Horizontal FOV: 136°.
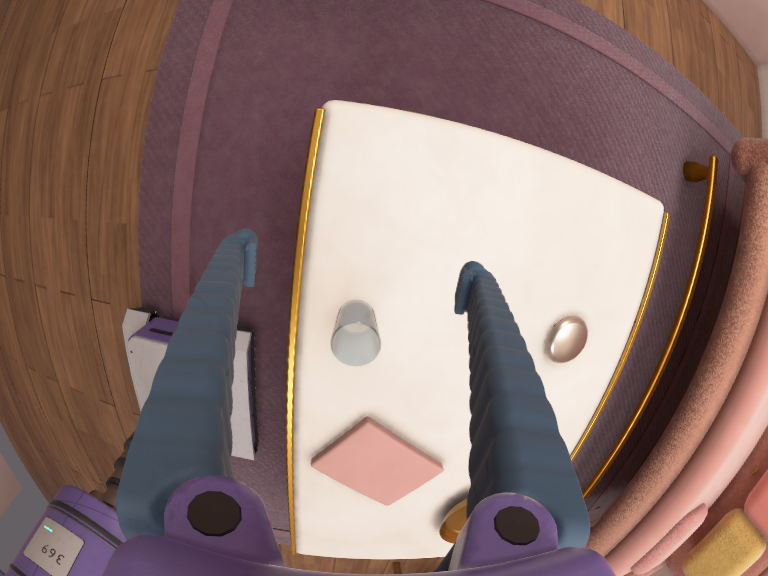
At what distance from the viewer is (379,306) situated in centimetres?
57.9

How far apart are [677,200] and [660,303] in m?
0.499

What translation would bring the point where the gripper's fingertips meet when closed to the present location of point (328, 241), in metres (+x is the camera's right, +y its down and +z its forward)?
(-0.070, -0.060, 0.236)

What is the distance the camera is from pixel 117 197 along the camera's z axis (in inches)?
34.02

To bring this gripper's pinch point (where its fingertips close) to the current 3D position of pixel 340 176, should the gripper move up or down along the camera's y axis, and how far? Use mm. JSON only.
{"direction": "up", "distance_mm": 165}

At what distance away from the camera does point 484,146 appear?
506mm

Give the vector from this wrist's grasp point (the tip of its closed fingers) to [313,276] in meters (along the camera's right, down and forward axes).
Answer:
(-0.099, -0.001, 0.252)

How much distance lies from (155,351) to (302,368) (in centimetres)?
55.6

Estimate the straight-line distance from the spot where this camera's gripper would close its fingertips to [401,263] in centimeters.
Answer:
26.4

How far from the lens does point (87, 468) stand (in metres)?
1.275

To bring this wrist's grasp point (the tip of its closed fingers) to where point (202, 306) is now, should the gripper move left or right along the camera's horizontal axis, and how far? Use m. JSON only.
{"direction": "left", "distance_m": 0.054}

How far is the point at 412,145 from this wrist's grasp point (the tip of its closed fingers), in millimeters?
302

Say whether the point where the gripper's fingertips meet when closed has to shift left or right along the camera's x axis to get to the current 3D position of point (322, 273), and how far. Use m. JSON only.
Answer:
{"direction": "left", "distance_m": 0.083}

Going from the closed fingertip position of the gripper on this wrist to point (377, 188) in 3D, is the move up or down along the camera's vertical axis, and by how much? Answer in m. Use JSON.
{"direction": "up", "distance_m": 0.146}

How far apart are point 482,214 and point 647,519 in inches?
62.05

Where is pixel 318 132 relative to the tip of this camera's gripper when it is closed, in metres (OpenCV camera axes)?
(-0.081, -0.231, 0.169)

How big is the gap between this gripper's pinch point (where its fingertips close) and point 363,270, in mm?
256

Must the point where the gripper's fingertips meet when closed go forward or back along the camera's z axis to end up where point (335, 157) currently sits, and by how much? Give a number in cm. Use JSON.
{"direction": "forward", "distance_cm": 19.5}

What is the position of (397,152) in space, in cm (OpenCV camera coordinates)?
(2.2, -22.4, 50.1)

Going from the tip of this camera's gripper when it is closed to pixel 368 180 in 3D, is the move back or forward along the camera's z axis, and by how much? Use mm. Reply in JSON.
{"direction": "forward", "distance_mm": 210}
